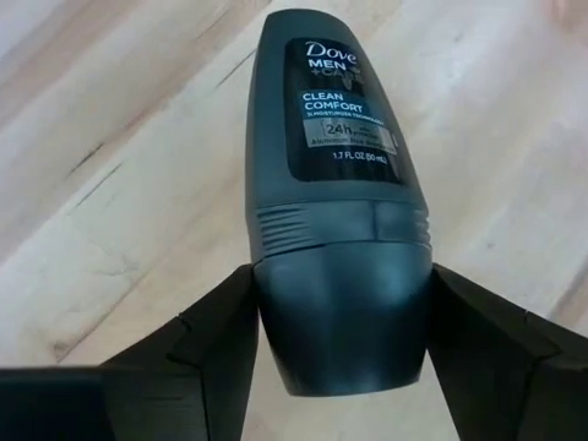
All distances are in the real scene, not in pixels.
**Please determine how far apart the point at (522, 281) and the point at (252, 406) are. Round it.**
12 centimetres

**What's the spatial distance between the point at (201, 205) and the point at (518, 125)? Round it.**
14 centimetres

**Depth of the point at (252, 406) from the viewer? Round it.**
15 centimetres

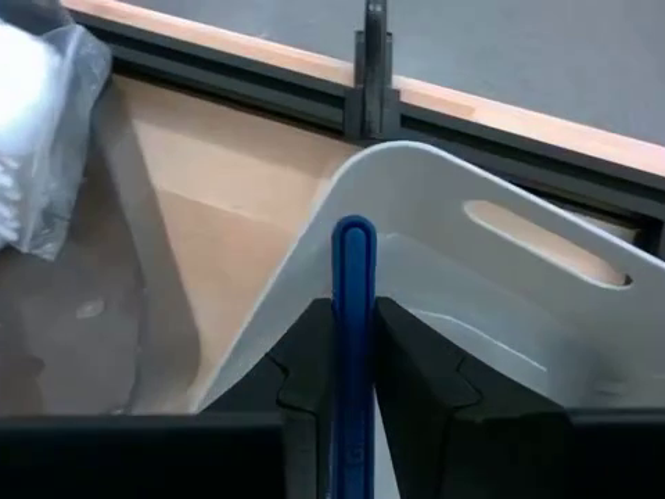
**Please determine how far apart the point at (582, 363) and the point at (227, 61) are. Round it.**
21 centimetres

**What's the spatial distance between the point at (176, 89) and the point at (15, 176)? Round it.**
9 centimetres

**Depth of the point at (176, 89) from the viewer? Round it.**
24 centimetres

